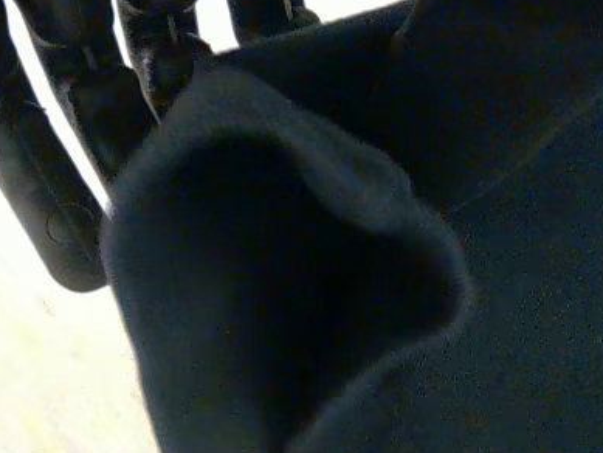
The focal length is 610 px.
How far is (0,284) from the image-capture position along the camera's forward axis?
631mm

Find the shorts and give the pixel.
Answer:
[444, 368]

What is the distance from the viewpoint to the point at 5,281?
0.632 m

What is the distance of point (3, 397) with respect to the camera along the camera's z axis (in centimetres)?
56.6

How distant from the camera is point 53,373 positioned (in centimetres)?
57.3
